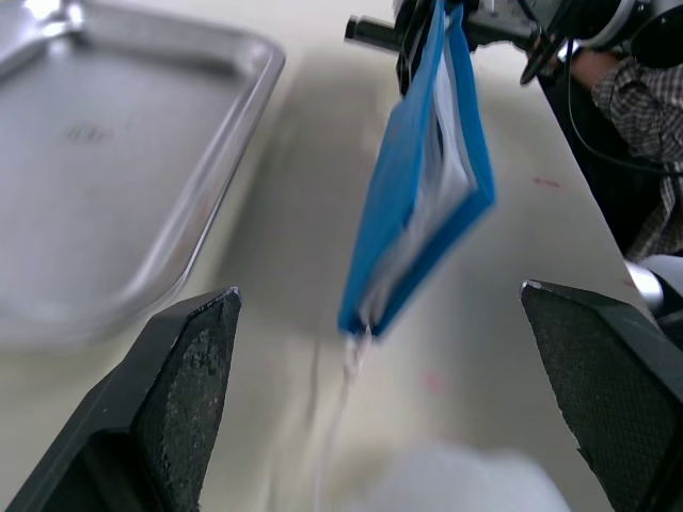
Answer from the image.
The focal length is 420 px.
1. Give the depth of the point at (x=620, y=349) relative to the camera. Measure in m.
Maybe 0.07 m.
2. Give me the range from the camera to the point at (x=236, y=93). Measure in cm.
I'd say 32 cm.
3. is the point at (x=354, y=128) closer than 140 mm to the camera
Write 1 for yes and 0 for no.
0
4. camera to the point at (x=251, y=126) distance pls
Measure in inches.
That's 12 in.
